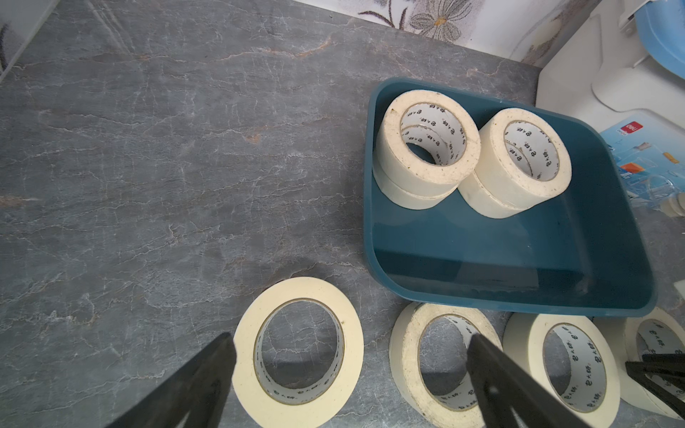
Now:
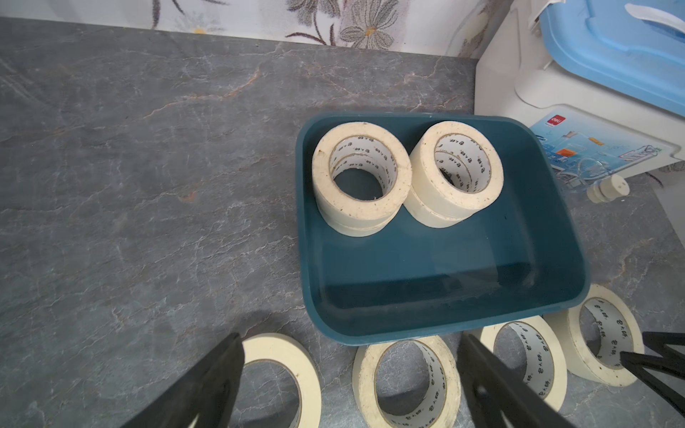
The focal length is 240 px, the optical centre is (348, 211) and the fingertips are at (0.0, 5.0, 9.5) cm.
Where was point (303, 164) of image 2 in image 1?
[374, 120]
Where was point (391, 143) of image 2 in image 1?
[463, 116]
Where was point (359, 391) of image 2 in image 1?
[402, 354]
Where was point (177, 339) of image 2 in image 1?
[225, 267]
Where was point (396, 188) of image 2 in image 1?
[464, 159]
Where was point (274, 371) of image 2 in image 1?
[313, 320]
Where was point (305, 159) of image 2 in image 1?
[376, 116]
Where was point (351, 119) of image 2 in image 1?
[424, 88]
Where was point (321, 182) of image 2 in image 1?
[392, 138]
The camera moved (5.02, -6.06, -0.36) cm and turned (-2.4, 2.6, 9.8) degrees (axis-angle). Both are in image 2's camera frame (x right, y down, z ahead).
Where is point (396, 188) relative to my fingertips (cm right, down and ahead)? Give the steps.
In image 1: (464, 159)
Lens distortion: small
Without the rotation = (464, 159) rotated by (2.4, -2.6, -9.8) degrees = (441, 132)
Parallax in y = 132 - 188 = -56 px
Pixels from centre = 132 - 211 = -79 px
Depth = (focal length * move down - pixels from centre * move ahead) / parallax = (240 * (-6.06) - (-79) * (-0.36)) / (-56) = (-1454.4 - 28.44) / (-56) = -1482.84 / (-56) = 26.5 cm
Right of the camera = (x - centre x) * depth / focal length = (396 - 348) * 26.5 / 240 = 5.3 cm
Down from the camera = (y - centre y) * depth / focal length = (188 - 211) * 26.5 / 240 = -2.5 cm
Offset = (right, down, depth) - fingertips = (5.3, -2.5, 26.5) - (0.0, 5.0, 9.5) = (5.3, -7.5, 17.0) cm
Would the fingertips close on that exact spot? no
